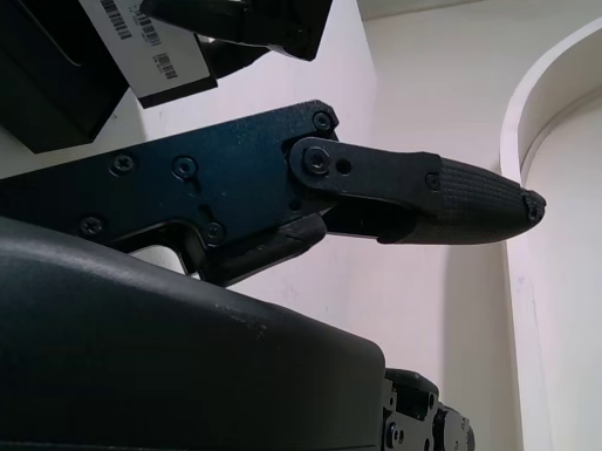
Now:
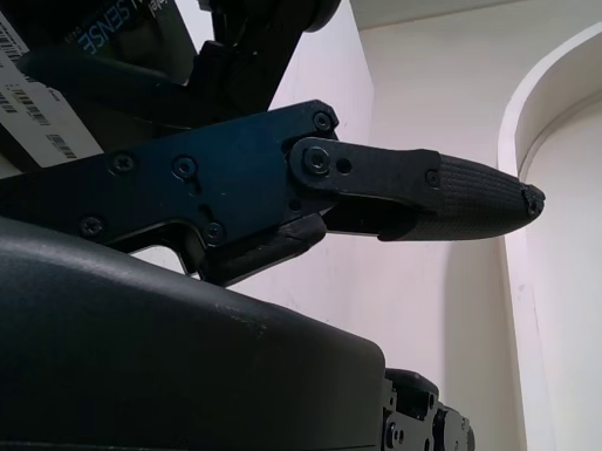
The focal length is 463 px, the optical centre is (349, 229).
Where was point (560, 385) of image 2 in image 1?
[559, 380]
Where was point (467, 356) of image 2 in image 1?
[467, 350]
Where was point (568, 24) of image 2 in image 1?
[574, 16]
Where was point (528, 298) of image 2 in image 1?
[529, 292]
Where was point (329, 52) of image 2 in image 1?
[332, 43]
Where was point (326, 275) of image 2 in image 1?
[326, 268]
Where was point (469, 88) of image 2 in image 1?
[473, 80]
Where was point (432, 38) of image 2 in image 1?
[437, 29]
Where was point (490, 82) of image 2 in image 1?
[494, 75]
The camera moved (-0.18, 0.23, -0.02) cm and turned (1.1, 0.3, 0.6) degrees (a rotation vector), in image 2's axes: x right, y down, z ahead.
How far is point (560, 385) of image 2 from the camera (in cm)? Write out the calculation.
Match in image 1: (559, 380)
Lens distortion: small
Without the rotation = (559, 380) rotated by (-1.1, -0.3, -0.6) degrees = (559, 387)
Shift in y = 387 - 385 = 2 px, too small to triangulate
Depth by eye ~ 77.9 cm
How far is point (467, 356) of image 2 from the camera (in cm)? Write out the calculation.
Match in image 1: (467, 350)
Lens distortion: small
Without the rotation = (467, 350) rotated by (-1.1, -0.3, -0.6) degrees = (466, 358)
Shift in y = 358 - 356 = 2 px, too small to triangulate
Depth by eye ~ 87.8 cm
